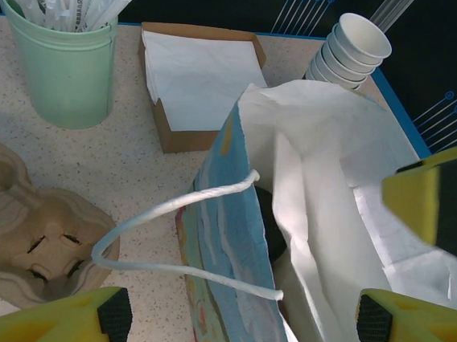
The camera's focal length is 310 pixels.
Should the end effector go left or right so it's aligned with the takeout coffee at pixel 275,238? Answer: right
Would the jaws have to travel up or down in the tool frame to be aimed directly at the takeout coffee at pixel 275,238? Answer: down
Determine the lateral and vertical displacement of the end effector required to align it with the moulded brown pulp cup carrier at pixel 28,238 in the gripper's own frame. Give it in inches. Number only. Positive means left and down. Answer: [8.2, 4.3]
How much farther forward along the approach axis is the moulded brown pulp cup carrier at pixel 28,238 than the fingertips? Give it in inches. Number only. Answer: 7.0
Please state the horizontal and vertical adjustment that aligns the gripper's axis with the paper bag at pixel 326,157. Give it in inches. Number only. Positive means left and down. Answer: [-3.1, 1.4]
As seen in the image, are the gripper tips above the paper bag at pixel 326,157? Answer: no
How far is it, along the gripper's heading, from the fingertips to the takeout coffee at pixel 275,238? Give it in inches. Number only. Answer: 7.4
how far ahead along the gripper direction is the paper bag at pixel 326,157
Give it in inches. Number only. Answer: 8.2
